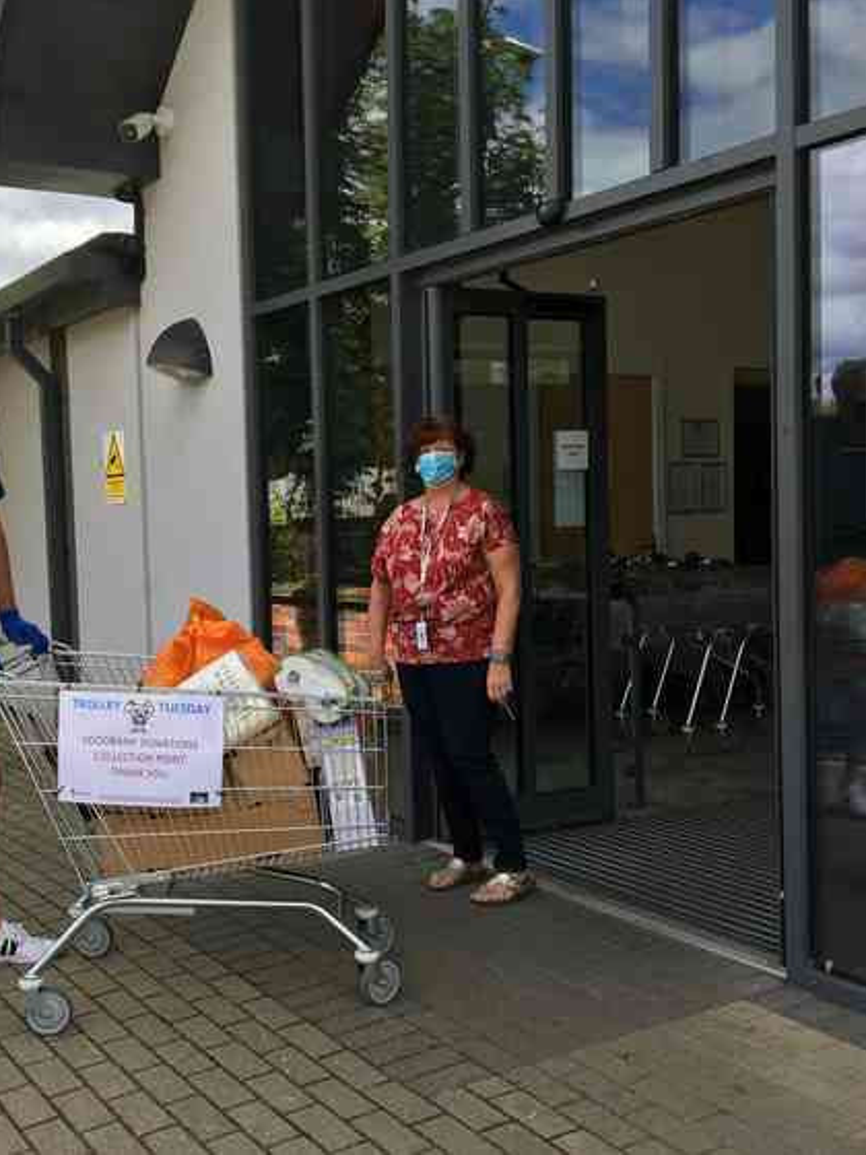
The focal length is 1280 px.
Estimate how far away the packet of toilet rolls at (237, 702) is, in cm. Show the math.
Edge pixels: (203, 665), (255, 737)
True size ~ 26.1 cm
Size in pixels = sqrt((255 - 203)**2 + (737 - 665)**2) = 89 px
Distance = focal length * true size / size in pixels = 1280 * 26.1 / 89 = 375.4 cm
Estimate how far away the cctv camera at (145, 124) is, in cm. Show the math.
Edge pixels: (119, 131), (173, 120)
True size ~ 31.0 cm
Size in pixels = sqrt((173 - 119)**2 + (131 - 120)**2) = 55 px
Distance = focal length * true size / size in pixels = 1280 * 31.0 / 55 = 721.5 cm
